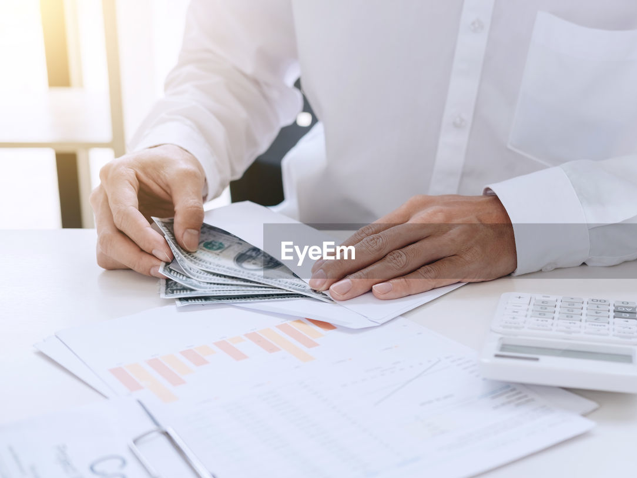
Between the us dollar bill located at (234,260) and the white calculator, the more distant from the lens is the us dollar bill.
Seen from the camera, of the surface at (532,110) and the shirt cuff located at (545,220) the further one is the surface at (532,110).
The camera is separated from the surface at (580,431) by 49.0 cm.
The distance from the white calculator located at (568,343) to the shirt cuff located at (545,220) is 18.7 cm.
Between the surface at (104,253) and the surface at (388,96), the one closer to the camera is the surface at (104,253).
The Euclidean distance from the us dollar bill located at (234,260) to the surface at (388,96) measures 32.0 cm.
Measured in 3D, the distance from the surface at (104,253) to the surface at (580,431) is 42.4 cm.
